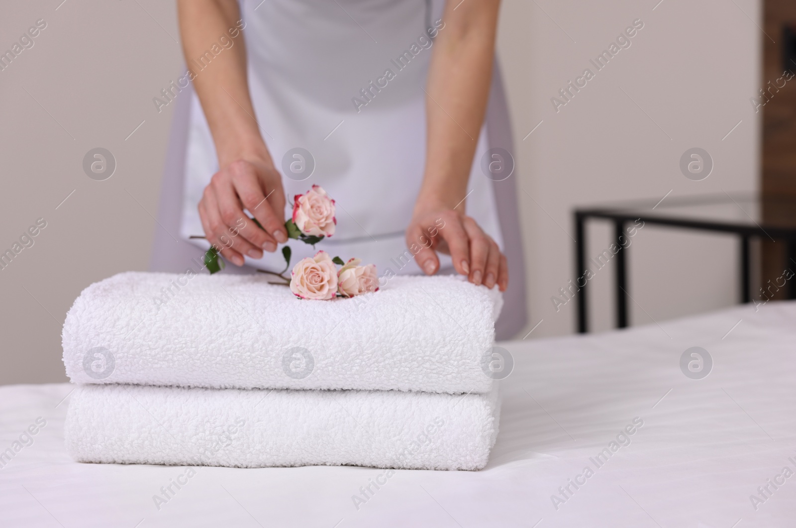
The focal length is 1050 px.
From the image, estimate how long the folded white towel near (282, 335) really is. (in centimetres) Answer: roughly 35.0 cm
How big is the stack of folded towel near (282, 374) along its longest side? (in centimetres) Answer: roughly 35.0 cm
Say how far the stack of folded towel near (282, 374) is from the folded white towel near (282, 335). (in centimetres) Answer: roughly 3.4 cm
